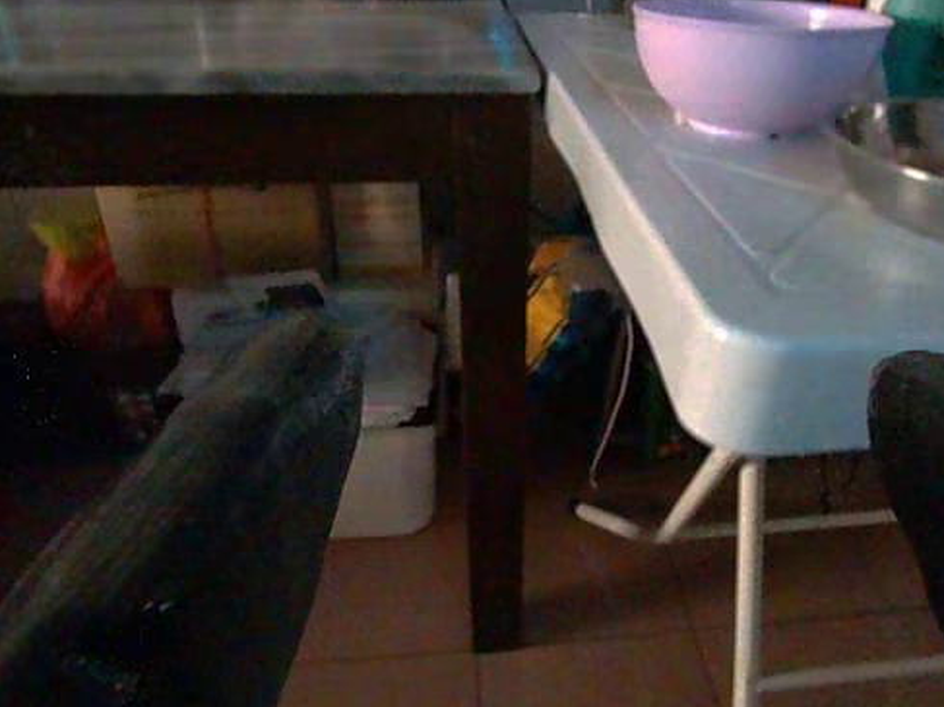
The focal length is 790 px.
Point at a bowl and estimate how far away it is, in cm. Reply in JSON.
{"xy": [743, 66], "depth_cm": 40.1}
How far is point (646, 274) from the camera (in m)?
0.317
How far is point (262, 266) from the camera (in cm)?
111.8
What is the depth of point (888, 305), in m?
0.267
